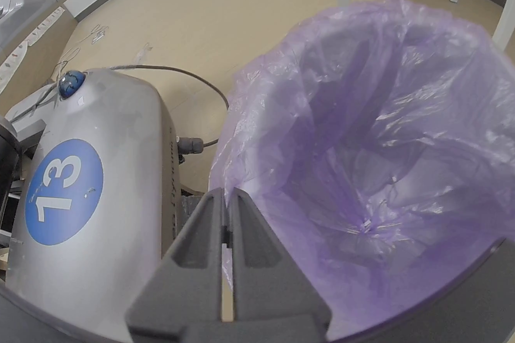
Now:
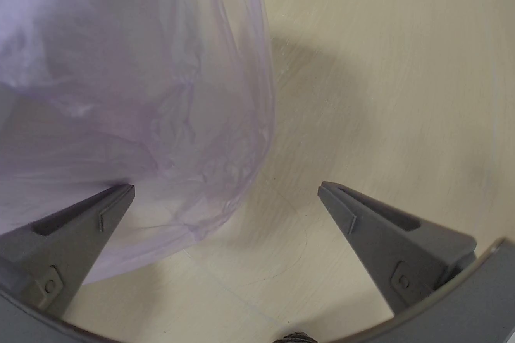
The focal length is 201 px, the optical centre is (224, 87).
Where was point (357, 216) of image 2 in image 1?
on the gripper
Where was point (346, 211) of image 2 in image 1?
on the gripper
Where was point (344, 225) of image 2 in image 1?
on the gripper
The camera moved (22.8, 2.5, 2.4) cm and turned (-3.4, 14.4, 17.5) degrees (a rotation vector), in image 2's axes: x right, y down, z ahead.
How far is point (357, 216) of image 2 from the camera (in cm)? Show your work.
In image 1: it moves with the camera, so can't triangulate
Depth ≈ 6.0 cm
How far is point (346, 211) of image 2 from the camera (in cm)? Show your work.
In image 1: it moves with the camera, so can't triangulate
Depth ≈ 6.7 cm
